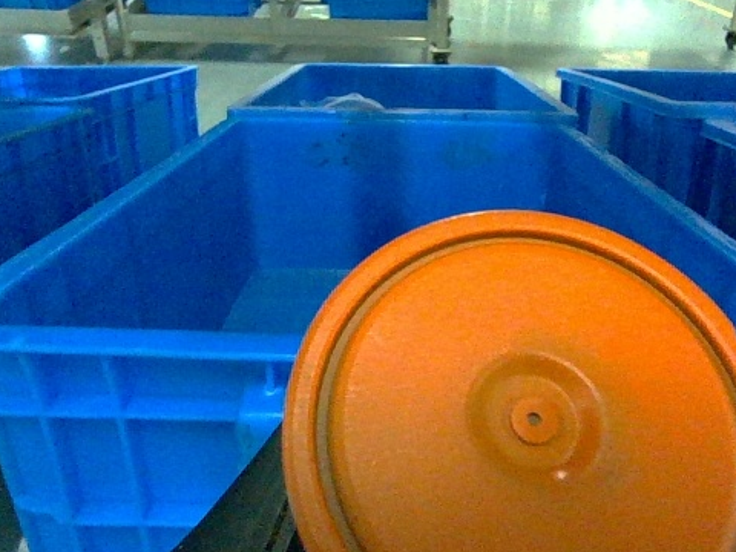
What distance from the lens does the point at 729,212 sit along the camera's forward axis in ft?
1.778

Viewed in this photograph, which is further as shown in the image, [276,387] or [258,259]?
[258,259]

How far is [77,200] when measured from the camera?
0.603 metres

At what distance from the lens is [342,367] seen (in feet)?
0.211

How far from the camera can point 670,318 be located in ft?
0.204

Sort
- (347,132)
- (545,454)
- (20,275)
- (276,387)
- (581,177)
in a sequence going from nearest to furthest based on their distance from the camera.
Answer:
1. (545,454)
2. (276,387)
3. (20,275)
4. (581,177)
5. (347,132)

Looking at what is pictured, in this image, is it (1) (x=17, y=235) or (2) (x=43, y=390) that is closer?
(2) (x=43, y=390)

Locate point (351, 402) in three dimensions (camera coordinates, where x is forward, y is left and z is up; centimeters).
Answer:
(6.4, 0.2, -1.3)

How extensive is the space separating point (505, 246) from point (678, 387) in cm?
2.2

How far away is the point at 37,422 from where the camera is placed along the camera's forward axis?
0.219 metres

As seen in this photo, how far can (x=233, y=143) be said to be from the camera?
0.558 metres

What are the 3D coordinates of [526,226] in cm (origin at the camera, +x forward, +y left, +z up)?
(6.5, -1.7, 0.5)

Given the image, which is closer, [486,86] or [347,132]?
[347,132]

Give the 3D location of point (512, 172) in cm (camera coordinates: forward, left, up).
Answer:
(59.3, -14.2, 10.1)

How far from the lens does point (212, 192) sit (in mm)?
496

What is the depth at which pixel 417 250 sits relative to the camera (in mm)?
66

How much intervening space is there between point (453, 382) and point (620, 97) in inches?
30.36

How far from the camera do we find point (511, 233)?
0.065 meters

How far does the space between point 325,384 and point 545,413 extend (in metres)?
0.022

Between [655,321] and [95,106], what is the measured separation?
2.437 feet

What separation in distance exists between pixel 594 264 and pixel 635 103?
706 mm

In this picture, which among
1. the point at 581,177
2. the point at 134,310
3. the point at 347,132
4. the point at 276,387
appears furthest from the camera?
the point at 347,132
